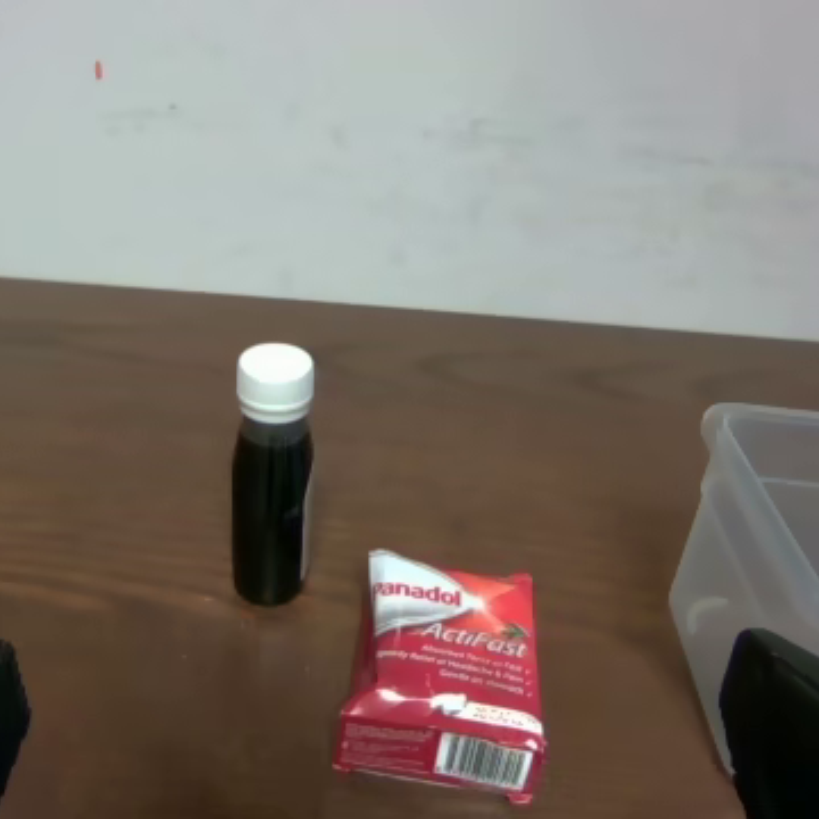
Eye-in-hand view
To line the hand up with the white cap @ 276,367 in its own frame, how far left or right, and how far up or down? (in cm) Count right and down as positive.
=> [-3.0, 3.6]
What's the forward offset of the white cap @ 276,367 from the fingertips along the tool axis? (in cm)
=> 18.8
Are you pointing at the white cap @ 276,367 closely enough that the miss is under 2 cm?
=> Nope.
